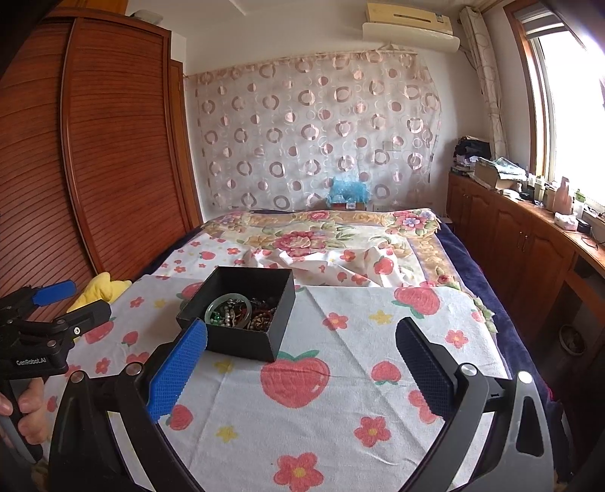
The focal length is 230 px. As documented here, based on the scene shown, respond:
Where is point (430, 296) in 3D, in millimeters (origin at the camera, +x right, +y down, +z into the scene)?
(205, 66, 328)

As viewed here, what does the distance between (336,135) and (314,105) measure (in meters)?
0.327

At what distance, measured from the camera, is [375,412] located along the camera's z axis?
7.35 inches

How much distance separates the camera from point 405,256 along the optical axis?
3.115ft

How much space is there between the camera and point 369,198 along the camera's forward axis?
6.388 ft

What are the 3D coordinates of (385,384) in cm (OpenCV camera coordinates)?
(9.2, 14.1, 21.4)

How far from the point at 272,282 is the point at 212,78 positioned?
7.410 ft

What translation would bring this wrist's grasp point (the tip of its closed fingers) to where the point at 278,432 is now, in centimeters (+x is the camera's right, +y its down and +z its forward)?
(-2.3, 13.6, 4.8)

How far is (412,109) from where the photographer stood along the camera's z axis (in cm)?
152.0

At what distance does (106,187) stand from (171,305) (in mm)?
774

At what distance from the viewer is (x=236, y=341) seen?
0.810 feet

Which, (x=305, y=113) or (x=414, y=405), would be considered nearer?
(x=414, y=405)

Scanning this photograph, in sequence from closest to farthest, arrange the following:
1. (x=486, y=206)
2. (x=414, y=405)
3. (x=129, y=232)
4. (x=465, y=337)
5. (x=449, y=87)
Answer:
(x=414, y=405) → (x=465, y=337) → (x=129, y=232) → (x=486, y=206) → (x=449, y=87)

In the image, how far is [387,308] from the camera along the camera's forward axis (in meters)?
0.320

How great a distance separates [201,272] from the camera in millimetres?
889

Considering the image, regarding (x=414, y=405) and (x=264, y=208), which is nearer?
(x=414, y=405)

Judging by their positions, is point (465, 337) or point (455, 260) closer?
point (465, 337)

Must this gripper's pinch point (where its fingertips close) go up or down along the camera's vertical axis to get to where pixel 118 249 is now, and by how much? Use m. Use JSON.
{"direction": "up", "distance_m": 0.059}

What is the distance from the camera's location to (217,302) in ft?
1.056

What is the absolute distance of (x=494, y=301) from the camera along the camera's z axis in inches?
24.38

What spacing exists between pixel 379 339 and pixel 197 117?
2.373 m

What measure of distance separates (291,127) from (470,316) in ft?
6.422

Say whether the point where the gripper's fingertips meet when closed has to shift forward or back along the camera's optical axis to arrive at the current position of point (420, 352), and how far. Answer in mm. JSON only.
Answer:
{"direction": "back", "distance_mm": 51}

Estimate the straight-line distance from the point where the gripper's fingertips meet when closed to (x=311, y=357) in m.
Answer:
0.157

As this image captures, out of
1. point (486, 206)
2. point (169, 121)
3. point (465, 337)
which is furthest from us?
point (486, 206)

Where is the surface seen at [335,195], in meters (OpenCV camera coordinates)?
(0.297, -0.529, 1.998)

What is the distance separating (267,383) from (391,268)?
1.936ft
